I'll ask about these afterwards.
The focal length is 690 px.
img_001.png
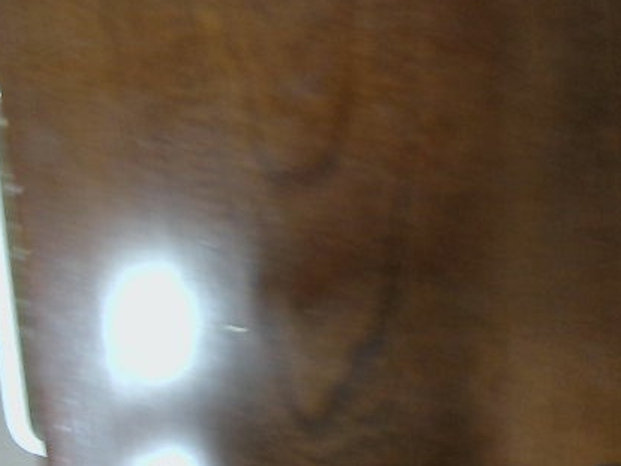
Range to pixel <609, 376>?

Around 25.5 centimeters.

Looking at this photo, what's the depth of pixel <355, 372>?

Around 25.5 centimeters.

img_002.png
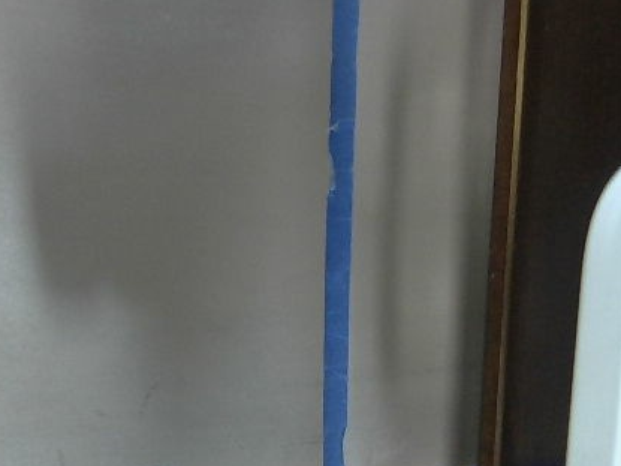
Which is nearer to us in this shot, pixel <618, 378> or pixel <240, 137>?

Pixel <618, 378>.

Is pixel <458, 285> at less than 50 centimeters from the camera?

Yep.

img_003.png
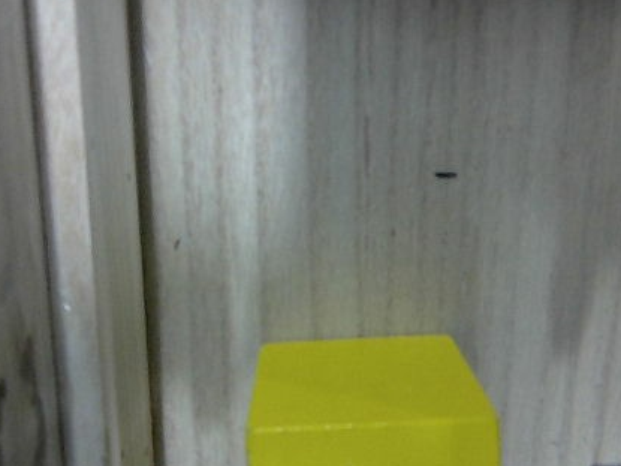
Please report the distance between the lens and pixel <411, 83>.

Around 16.7 centimeters.

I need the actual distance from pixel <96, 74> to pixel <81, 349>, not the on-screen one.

Around 5.4 centimeters.

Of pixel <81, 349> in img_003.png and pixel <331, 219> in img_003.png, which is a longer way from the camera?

Pixel <331, 219> in img_003.png.

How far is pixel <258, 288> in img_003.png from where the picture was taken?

Around 17.6 centimeters.

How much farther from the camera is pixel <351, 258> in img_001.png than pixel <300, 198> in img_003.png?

8.1 centimeters.

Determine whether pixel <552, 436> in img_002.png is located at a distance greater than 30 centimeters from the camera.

Nope.

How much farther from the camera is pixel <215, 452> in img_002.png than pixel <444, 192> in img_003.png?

8.5 centimeters.

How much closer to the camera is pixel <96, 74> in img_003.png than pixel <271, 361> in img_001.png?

11.9 centimeters.

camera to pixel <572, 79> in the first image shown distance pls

Around 24.8 centimeters.

